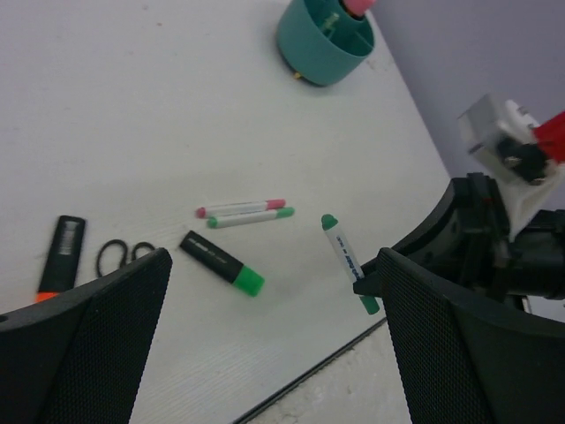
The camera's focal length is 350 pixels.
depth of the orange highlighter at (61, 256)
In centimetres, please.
30.4 centimetres
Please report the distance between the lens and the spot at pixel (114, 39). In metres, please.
0.415 metres
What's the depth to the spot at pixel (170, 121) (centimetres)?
42.1 centimetres
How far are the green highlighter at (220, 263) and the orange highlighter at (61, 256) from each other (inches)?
5.9 inches
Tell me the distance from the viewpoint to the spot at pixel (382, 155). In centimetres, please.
63.7 centimetres
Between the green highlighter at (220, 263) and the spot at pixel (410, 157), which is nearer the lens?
The green highlighter at (220, 263)
